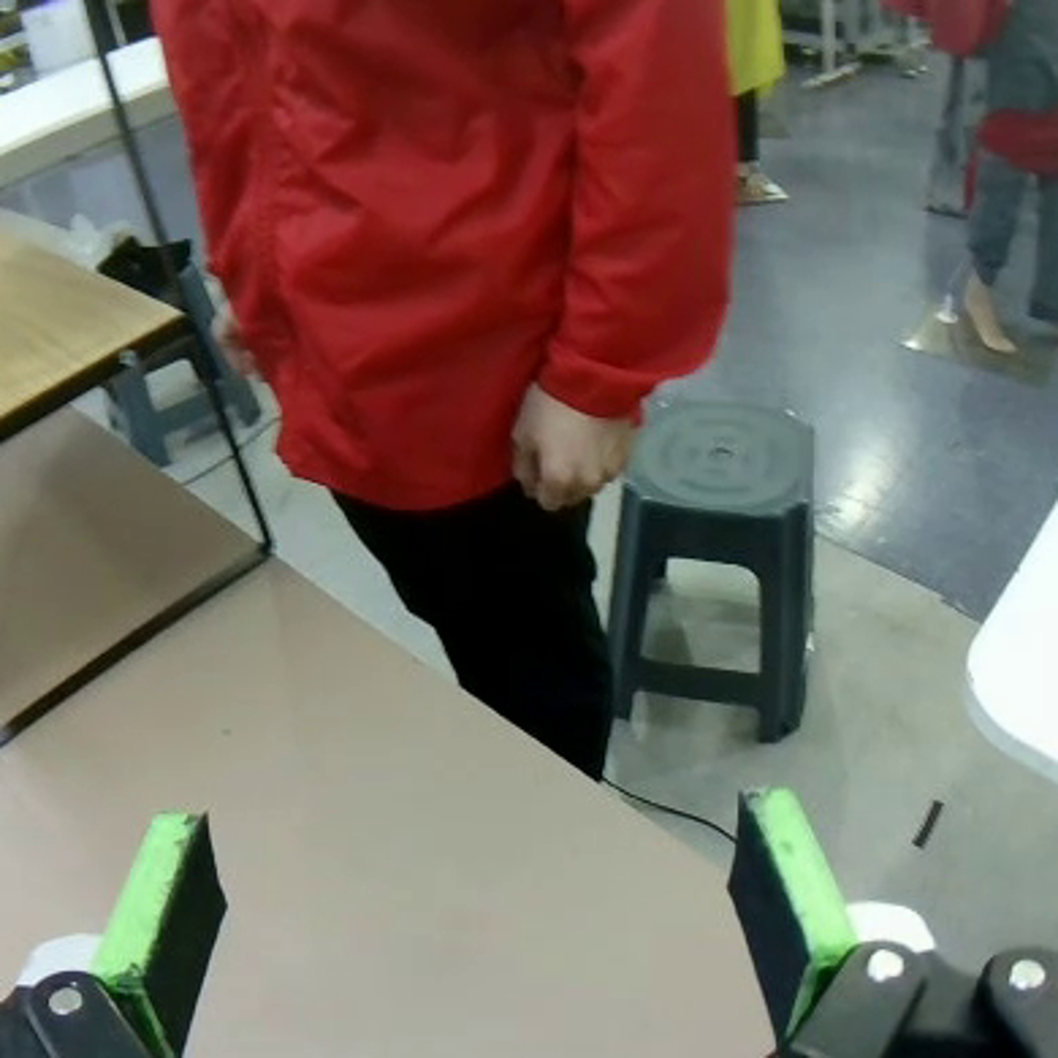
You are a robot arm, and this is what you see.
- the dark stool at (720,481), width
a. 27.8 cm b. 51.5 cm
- a
